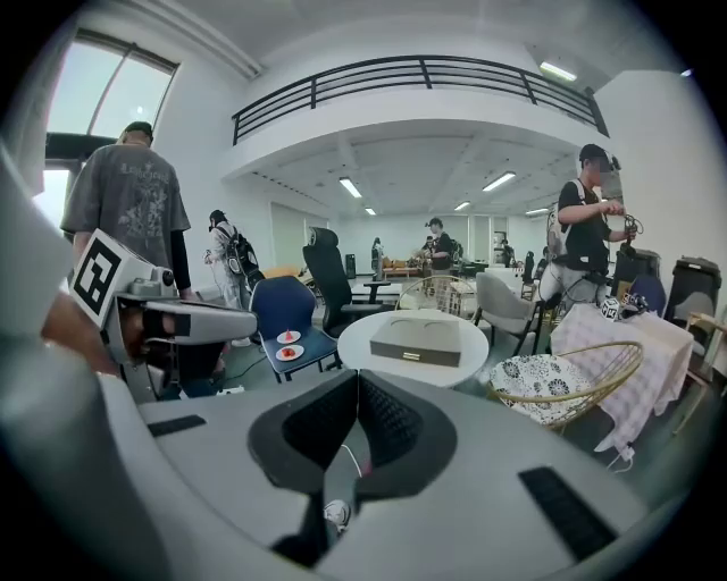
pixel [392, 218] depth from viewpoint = 529 centimetres
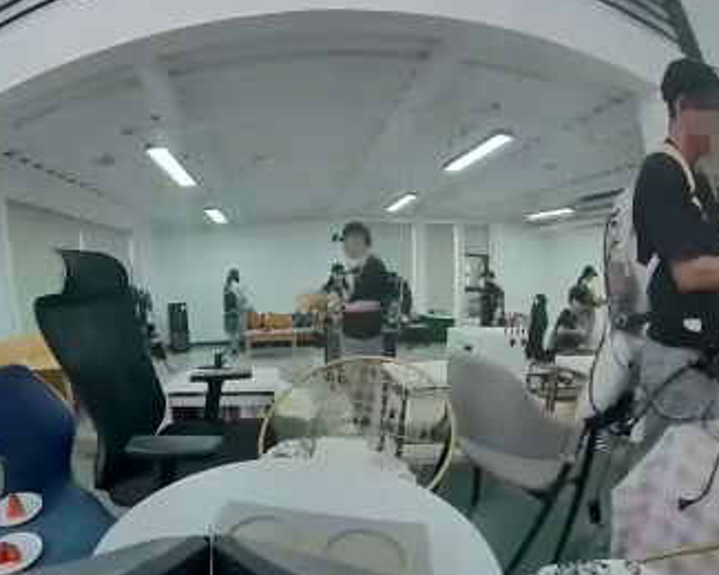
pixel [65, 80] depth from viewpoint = 141 centimetres
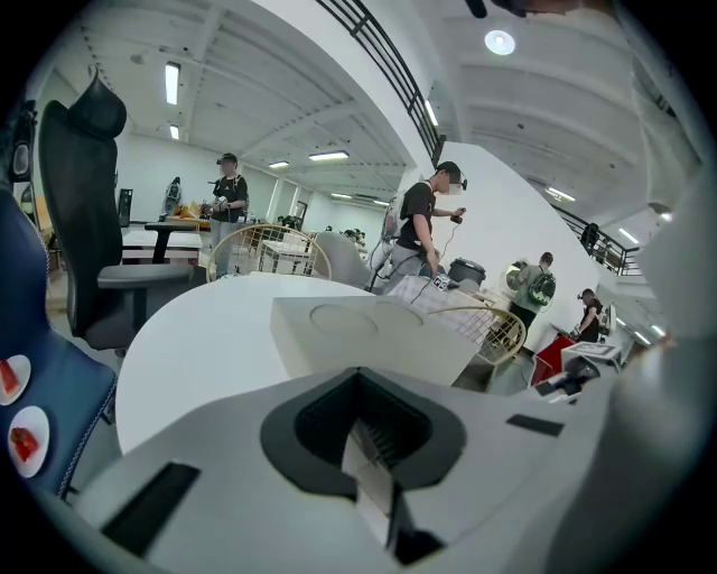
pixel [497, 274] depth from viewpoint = 259 centimetres
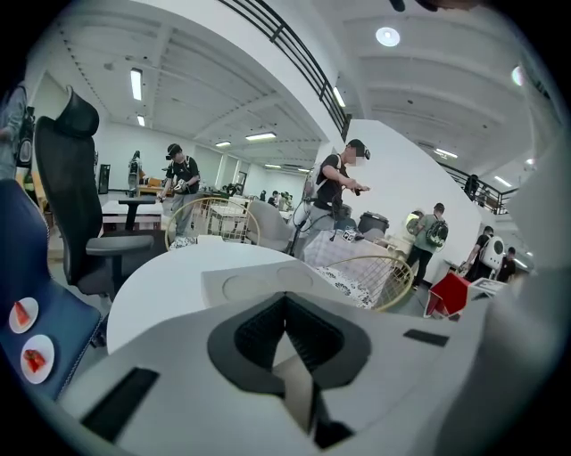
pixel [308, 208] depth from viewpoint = 134 centimetres
